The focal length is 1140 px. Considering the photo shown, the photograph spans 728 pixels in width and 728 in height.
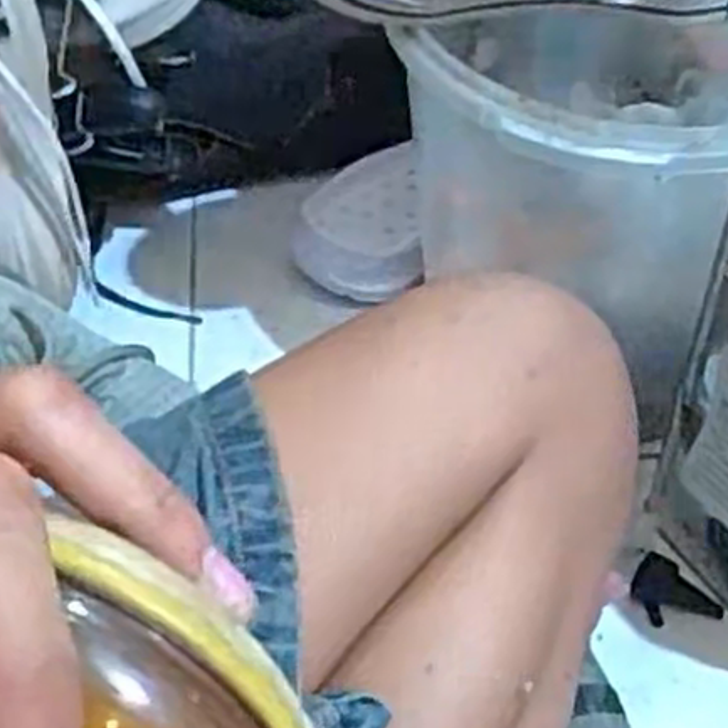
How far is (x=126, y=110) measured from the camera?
0.676m

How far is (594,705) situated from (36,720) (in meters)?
0.403

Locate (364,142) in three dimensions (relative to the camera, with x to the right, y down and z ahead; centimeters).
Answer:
(0.3, -14.5, 78.1)

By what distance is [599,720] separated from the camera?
0.506m

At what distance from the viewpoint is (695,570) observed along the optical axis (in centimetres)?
58.5

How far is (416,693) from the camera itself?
378mm

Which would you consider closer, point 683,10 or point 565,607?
point 565,607

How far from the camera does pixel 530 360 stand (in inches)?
16.72

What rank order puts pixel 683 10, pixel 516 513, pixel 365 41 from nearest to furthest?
pixel 516 513 → pixel 683 10 → pixel 365 41

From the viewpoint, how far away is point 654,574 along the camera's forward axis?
1.881ft

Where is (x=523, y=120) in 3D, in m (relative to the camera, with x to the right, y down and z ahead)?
(0.069, -0.101, 0.487)

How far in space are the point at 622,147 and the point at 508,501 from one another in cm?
16.3

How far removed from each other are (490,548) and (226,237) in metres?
0.428

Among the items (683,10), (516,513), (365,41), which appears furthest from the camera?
(365,41)

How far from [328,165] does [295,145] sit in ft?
0.086

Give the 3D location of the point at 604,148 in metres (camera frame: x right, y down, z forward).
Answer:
(0.101, -0.088, 0.477)

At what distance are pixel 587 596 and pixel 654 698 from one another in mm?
149

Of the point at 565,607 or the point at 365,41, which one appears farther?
the point at 365,41

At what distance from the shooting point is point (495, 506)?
41.0 centimetres

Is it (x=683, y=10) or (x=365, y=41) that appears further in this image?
(x=365, y=41)

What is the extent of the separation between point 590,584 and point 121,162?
1.429ft

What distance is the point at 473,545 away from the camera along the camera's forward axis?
40.3 centimetres

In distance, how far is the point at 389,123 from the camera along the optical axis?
30.26 inches
